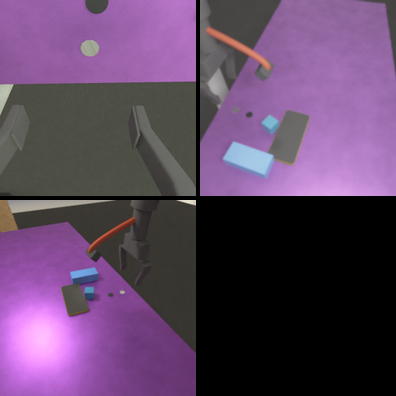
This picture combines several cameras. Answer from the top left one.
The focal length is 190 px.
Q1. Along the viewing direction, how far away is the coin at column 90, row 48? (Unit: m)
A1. 0.20 metres

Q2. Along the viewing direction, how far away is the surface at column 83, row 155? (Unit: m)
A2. 1.90 metres

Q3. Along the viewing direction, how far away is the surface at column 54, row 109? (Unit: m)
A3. 1.39 metres

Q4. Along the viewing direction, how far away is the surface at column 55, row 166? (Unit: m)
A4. 2.07 metres

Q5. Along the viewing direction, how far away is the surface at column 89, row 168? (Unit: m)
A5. 2.11 metres

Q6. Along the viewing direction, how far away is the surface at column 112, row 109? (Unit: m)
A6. 1.40 metres

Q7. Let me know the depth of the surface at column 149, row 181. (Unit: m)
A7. 2.42 metres

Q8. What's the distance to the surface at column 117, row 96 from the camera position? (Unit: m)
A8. 1.30 metres

